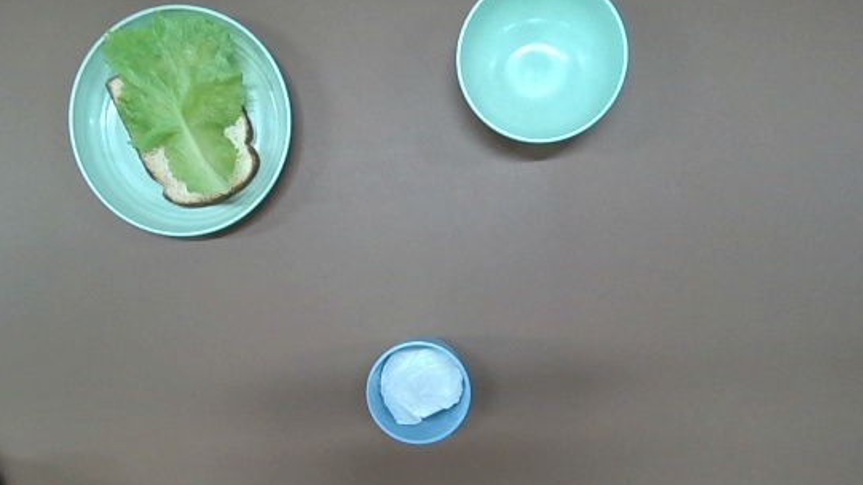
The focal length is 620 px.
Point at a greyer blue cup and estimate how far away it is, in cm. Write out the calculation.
Position in the image: (441, 425)
Edge pixels: (366, 391), (469, 391)
Size in the image = 469 - 366 = 103 px
Real size: about 8.5 cm
Depth = focal length * real size / size in the image = 620 * 8.5 / 103 = 51.2 cm
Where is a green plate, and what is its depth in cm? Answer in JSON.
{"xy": [110, 165], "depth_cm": 55.9}
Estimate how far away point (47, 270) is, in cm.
58.3
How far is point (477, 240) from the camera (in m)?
0.557
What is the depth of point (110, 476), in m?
0.595
